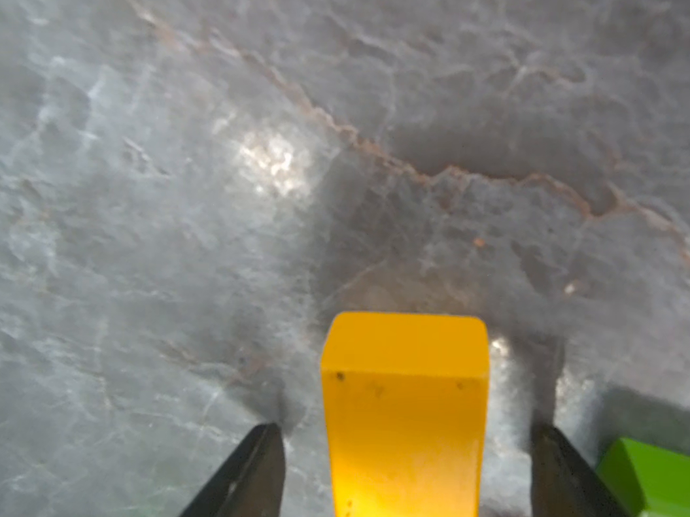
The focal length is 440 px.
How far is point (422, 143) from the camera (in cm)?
7.3
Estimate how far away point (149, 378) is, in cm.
9.8
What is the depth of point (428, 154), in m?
0.074
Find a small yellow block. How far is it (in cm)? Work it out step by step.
Position in the image: (404, 502)
Edges: (329, 451), (481, 460)
Span in the image = √((481 - 329)² + (460 - 451)²) = 152 px
Actual span ≈ 2.8 cm
Depth = focal length × actual span / span in the image = 440 × 2.8 / 152 = 8.1 cm
